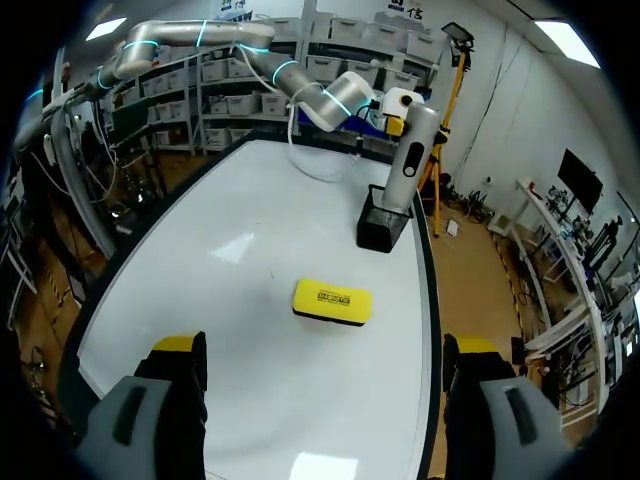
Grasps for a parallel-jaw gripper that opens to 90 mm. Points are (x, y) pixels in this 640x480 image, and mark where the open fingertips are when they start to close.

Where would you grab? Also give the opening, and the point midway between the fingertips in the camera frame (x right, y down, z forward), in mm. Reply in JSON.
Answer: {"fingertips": [[325, 334], [333, 281]], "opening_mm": 88, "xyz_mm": [7, 90, 300]}

